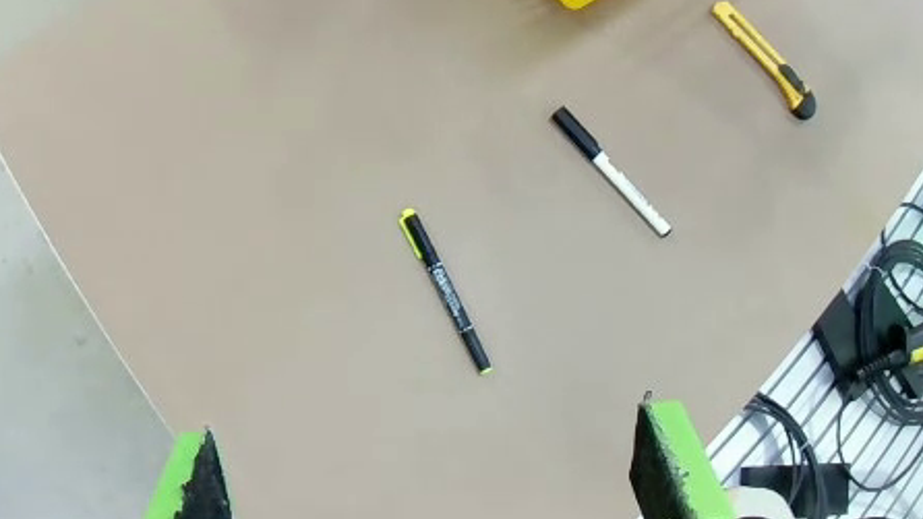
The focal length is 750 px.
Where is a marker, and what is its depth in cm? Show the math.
Pixel: (613, 168)
Edges: (556, 111), (669, 232)
Size in the image = sqrt((669 - 556)^2 + (232 - 111)^2) = 166 px
Actual size ≈ 13.7 cm
Distance from the camera = focal length * actual size / size in the image = 750 * 13.7 / 166 = 61.9 cm
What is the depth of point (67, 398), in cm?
129.9
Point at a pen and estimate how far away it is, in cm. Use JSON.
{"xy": [443, 290], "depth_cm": 54.3}
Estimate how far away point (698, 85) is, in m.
0.643
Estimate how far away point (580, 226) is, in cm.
58.1
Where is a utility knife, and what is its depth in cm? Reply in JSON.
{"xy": [764, 58], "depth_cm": 65.7}
